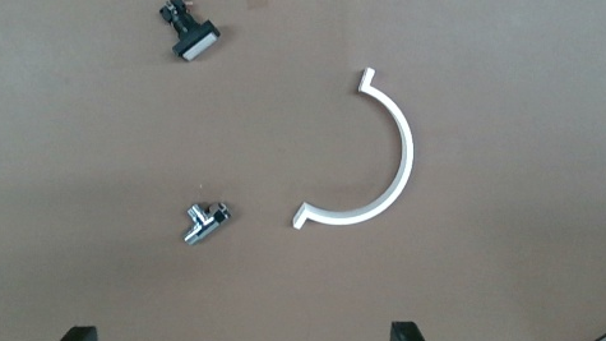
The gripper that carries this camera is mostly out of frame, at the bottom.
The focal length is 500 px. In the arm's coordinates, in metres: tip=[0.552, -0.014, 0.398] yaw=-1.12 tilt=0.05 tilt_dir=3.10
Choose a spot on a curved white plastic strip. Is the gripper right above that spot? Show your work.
Curved white plastic strip: pixel (338, 219)
Spot straight below the gripper: (278, 155)
Offset right in the image ≈ 0.067 m
Offset up in the image ≈ -0.070 m
Image right, in the arm's axes = (cos(yaw), sin(yaw)) = (cos(-1.12), sin(-1.12)) = (0.436, -0.900)
Image up, in the arm's axes = (-sin(yaw), cos(yaw)) = (0.900, 0.436)
Move = offset right * image right + offset up * image up = 0.067 * (0.436, -0.900) + (-0.070) * (0.900, 0.436) = (-0.034, -0.091) m
Goal = tip + move = (0.552, -0.014) + (-0.034, -0.091) = (0.518, -0.105) m
Distance to move = sqrt((-0.034)^2 + (-0.091)^2) = 0.097 m
Lined up (within 0.02 m)? 0.097 >= 0.02, so no
